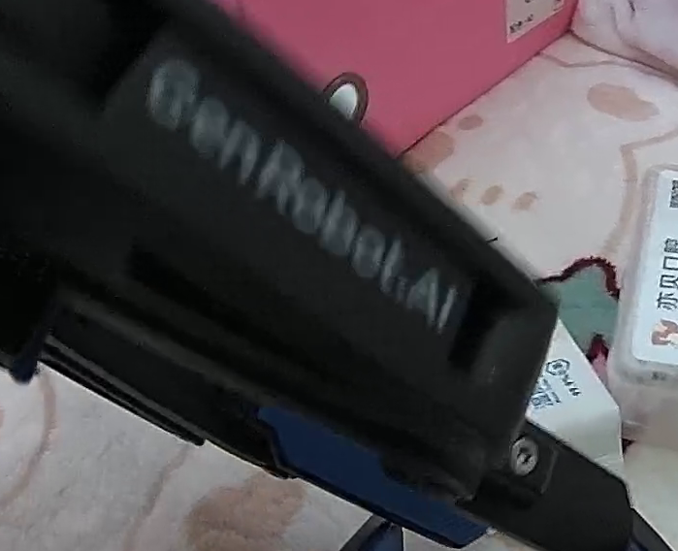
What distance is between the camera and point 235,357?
74mm

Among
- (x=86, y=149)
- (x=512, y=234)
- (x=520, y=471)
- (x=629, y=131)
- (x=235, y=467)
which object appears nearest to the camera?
(x=86, y=149)

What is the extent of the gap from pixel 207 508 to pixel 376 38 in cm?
17.2

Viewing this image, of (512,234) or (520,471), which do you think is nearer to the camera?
(520,471)

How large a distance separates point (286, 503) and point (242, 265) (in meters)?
0.132

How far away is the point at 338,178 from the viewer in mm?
70

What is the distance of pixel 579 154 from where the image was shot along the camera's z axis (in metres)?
0.274

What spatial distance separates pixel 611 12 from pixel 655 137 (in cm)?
9.3

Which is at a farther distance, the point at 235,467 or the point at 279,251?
the point at 235,467

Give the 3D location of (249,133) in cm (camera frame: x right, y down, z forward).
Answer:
(-0.8, -1.3, 6.6)

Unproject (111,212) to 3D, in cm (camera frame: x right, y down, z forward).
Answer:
(-2.0, -0.6, 6.1)

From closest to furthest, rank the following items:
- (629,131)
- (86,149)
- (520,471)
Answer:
1. (86,149)
2. (520,471)
3. (629,131)

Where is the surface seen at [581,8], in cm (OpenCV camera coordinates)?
(11.8, -14.2, 34.3)

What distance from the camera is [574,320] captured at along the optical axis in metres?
0.214

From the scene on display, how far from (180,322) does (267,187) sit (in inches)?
0.64

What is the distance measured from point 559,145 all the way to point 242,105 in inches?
9.41

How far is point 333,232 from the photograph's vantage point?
6.9 centimetres

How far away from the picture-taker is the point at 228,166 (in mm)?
64

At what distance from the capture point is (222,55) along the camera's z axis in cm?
6.4

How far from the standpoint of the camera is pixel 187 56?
63mm

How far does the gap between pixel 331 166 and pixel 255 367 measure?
0.022m

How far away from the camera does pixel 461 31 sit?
29.1 cm
